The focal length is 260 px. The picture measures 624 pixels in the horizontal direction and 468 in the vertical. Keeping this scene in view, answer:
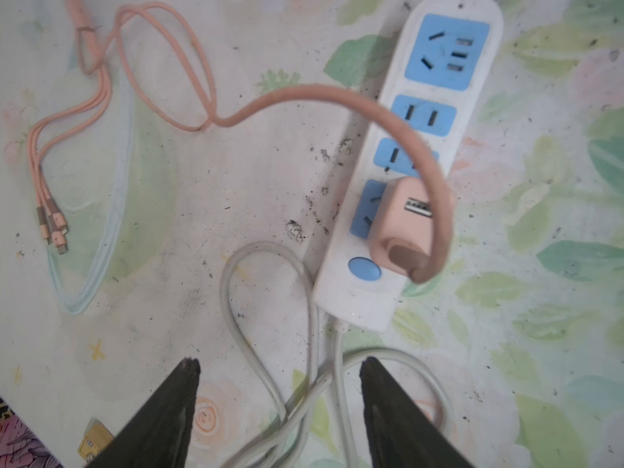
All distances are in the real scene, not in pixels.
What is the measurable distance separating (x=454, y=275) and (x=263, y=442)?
196mm

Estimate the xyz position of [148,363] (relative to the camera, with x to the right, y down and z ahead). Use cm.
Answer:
(-16.1, 11.8, 24.3)

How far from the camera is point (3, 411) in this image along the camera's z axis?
0.32 meters

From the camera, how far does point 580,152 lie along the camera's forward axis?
17.5 centimetres

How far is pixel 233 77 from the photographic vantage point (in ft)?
0.66

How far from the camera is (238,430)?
0.23m

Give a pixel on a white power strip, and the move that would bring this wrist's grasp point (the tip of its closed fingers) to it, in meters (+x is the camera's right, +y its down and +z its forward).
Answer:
(357, 291), offset (0.040, -0.013, 0.081)

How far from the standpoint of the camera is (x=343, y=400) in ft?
0.67

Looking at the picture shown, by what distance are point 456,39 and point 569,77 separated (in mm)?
74

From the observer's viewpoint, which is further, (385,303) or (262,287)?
(262,287)

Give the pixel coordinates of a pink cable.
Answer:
[190,65]

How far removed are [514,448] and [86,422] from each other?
390mm

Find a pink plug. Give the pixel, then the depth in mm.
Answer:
(397, 226), 122 mm

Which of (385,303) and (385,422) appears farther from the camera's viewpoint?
(385,303)

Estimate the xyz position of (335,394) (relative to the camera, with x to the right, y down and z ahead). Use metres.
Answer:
(0.017, 0.114, 0.209)

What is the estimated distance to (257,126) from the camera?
0.20 meters

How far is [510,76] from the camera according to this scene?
17.6 centimetres

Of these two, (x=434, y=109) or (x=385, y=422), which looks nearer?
(x=385, y=422)

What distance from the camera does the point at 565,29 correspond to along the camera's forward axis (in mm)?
170

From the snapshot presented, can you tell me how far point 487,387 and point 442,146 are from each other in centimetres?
15.5
